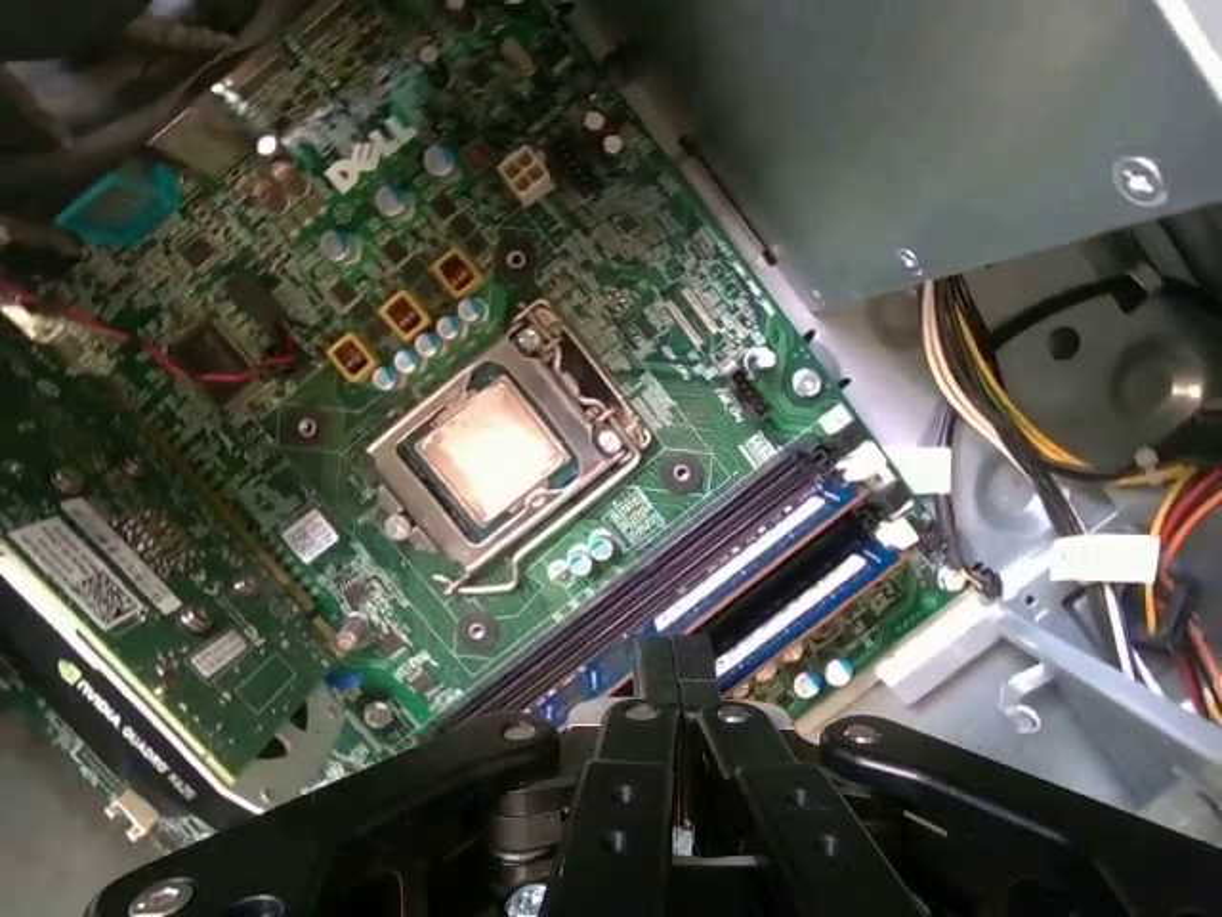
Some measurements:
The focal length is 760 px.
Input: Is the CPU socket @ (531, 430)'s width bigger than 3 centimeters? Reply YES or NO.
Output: YES
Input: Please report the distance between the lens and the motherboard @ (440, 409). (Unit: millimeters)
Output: Around 207 millimeters.
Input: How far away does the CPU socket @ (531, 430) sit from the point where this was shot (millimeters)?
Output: 208 millimeters, roughly.
